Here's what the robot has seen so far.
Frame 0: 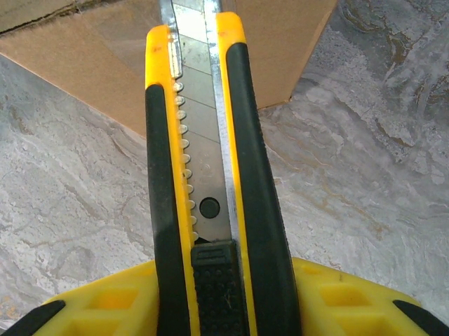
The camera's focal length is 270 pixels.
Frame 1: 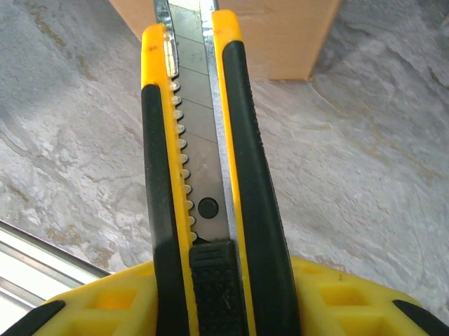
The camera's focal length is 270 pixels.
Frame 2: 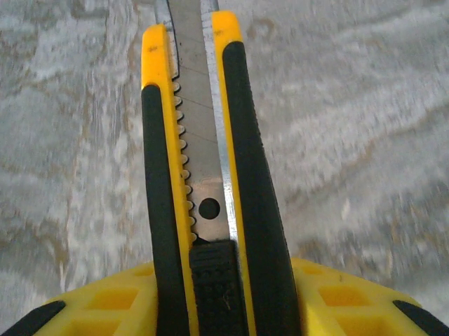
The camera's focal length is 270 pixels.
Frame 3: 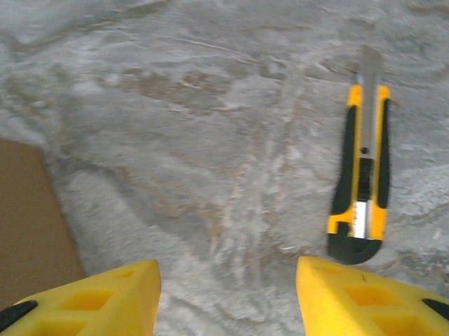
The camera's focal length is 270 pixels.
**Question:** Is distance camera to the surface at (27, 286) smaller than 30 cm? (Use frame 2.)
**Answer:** yes

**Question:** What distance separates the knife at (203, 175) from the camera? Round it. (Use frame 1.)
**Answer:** It's 7 cm away.

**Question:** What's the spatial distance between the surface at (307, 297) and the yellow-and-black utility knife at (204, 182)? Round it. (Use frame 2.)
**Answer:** Looks like 4 cm.

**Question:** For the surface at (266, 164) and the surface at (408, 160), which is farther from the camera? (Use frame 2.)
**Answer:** That would be the surface at (408, 160).

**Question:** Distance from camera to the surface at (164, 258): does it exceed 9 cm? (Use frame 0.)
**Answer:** no

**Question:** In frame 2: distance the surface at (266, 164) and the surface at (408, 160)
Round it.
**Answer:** Just about 10 cm.

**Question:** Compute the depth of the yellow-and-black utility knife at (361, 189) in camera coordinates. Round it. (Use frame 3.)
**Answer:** About 21 cm.

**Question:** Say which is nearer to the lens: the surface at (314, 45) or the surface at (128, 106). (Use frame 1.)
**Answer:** The surface at (314, 45) is in front.

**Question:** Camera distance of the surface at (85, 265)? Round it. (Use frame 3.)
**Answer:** Estimated at 26 cm.

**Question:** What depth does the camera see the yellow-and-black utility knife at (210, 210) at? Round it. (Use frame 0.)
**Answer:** Around 7 cm.

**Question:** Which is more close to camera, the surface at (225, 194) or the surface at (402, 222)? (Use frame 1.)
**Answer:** The surface at (225, 194) is nearer the lens.

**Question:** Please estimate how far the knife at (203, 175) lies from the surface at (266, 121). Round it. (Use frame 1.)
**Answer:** 19 cm

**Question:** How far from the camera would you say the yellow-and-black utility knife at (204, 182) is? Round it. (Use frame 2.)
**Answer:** It's about 7 cm away.

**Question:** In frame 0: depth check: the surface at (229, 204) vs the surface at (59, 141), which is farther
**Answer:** Probably the surface at (59, 141).

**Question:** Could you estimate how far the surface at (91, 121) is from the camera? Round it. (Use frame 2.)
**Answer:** 16 cm.

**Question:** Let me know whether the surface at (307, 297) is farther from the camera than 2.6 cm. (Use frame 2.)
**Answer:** yes

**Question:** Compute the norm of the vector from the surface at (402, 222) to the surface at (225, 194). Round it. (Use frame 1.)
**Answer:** Straight line: 22 cm.

